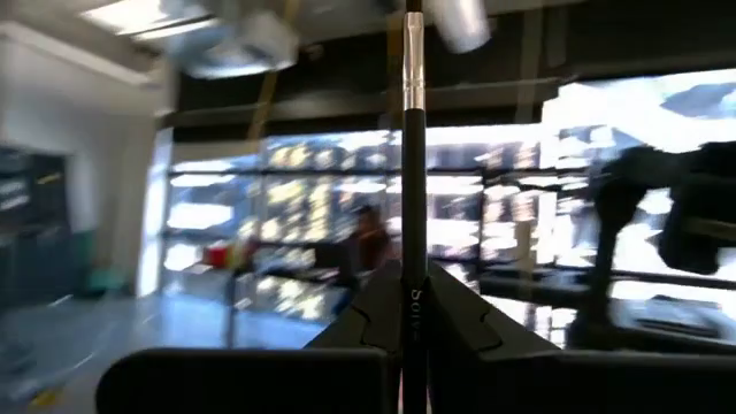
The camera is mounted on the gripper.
Is the distance from the camera to the spot at (165, 132) greater than the distance to the spot at (52, 396)? Answer yes or no.
=> yes
Is the distance from the camera to the spot at (288, 280) greater than the distance to the spot at (326, 197)? Answer yes or no.
=> no
How far into the scene is the spot at (85, 97), counting from the camera? Answer in m. A rough figure will do.
=> 3.6 m
Report the depth value at the spot at (311, 30). Answer in m. A rough figure will do.
=> 3.6 m
Checking: how far is the spot at (340, 74) from my camera right now? Answer in m. A rough figure will do.
=> 3.7 m
